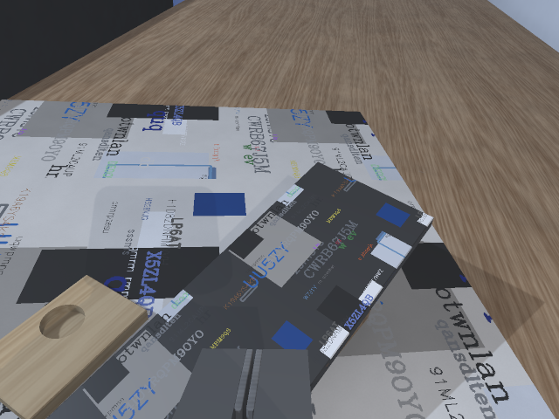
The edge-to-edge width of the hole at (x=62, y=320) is 2 cm.
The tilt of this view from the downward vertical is 52°.
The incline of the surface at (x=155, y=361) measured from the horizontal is 15°.
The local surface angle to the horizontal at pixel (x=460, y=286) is 0°.
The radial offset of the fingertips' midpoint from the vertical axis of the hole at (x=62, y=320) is 12 cm.
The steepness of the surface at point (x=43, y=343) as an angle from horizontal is 0°.
